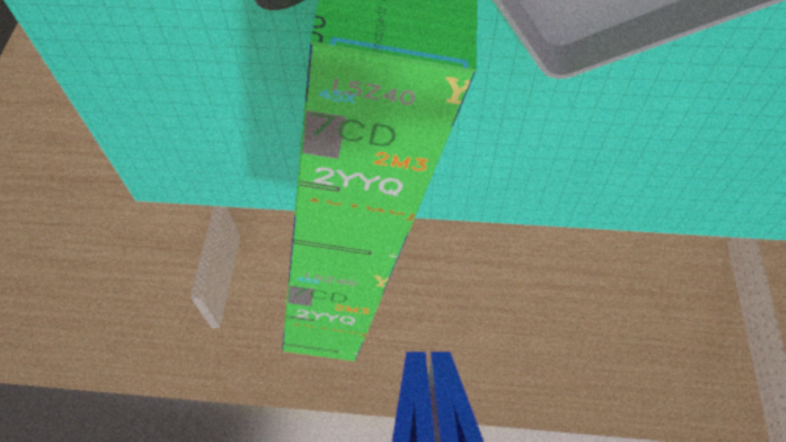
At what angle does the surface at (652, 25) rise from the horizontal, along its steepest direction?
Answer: 90°
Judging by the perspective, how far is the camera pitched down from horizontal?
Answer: 30°
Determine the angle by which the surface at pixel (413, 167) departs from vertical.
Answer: 90°
